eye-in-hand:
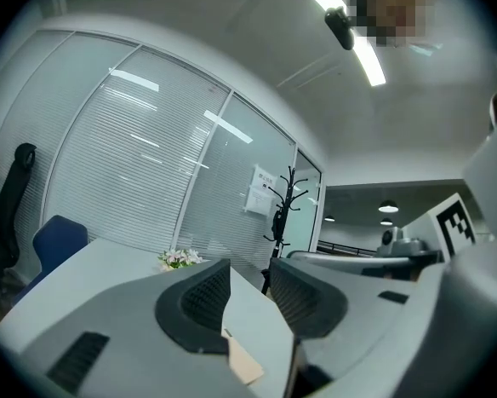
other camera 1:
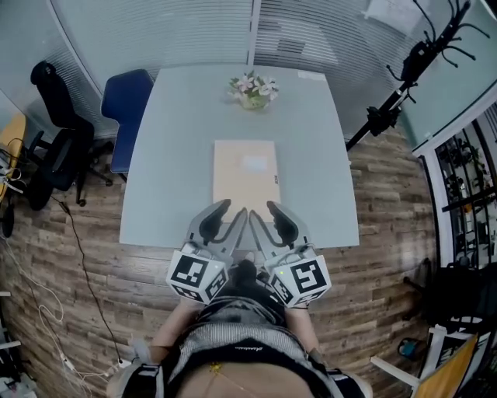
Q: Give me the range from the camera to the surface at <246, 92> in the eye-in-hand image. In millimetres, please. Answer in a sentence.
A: Seen from the camera, the surface at <246, 92> in the eye-in-hand image lies at a depth of 1188 millimeters.
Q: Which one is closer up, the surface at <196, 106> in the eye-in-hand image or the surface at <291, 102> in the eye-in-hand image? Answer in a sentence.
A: Of the surface at <196, 106> in the eye-in-hand image and the surface at <291, 102> in the eye-in-hand image, the camera is closer to the surface at <196, 106> in the eye-in-hand image.
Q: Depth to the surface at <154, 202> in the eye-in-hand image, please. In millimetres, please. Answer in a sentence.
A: The camera sees the surface at <154, 202> in the eye-in-hand image at a depth of 766 millimeters.
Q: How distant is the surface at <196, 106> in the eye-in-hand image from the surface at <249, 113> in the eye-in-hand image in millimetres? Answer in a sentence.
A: The real-world distance between the surface at <249, 113> in the eye-in-hand image and the surface at <196, 106> in the eye-in-hand image is approximately 576 millimeters.
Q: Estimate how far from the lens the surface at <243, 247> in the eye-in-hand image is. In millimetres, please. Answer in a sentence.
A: By my estimate, the surface at <243, 247> in the eye-in-hand image is 1175 millimeters from the camera.
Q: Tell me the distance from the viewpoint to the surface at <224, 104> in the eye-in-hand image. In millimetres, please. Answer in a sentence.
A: The depth of the surface at <224, 104> in the eye-in-hand image is 1031 millimeters.
